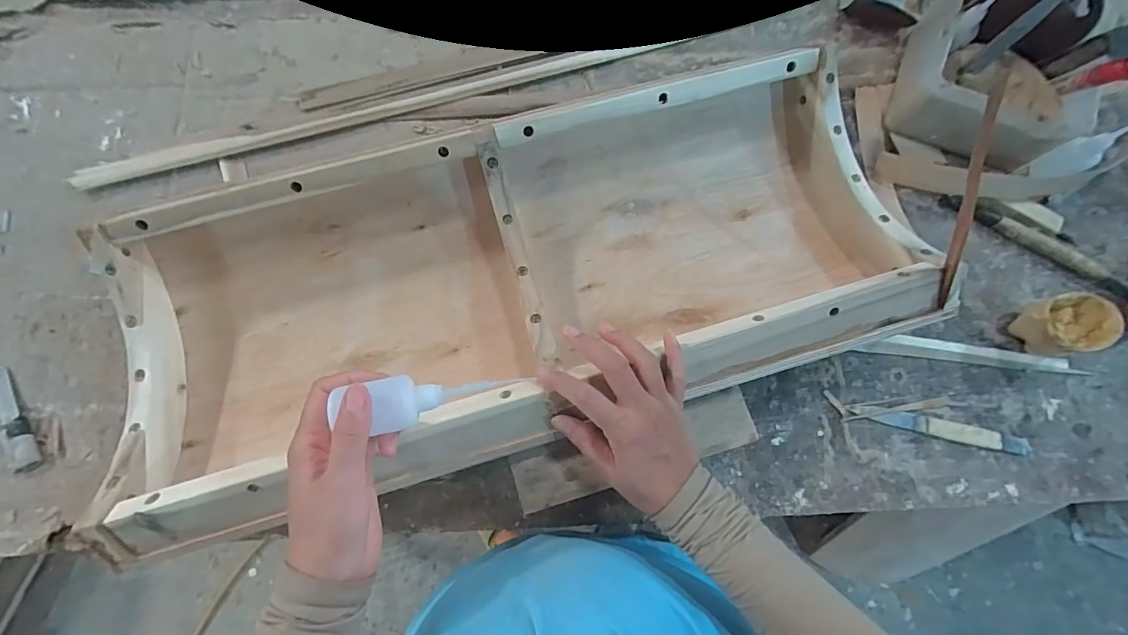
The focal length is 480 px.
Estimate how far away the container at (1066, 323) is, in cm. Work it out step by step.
Edges: (1007, 330), (1124, 319)
Real size across the line of sight ~ 11.4 cm
Apparent size = sqrt((1124 - 1007)**2 + (330 - 319)**2) = 118 px
Distance = focal length * real size / apparent size = 480 * 11.4 / 118 = 46.4 cm
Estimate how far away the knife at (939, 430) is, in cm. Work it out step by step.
Edges: (848, 408), (1030, 449)
Real size across the line of sight ~ 18.2 cm
Apparent size = sqrt((1030 - 848)**2 + (449 - 408)**2) = 187 px
Distance = focal length * real size / apparent size = 480 * 18.2 / 187 = 46.7 cm
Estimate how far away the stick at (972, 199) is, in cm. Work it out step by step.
Edges: (1002, 67), (941, 308)
Real size across the line of sight ~ 18.7 cm
Apparent size = sqrt((1002 - 941)**2 + (308 - 67)**2) = 249 px
Distance = focal length * real size / apparent size = 480 * 18.7 / 249 = 36.0 cm
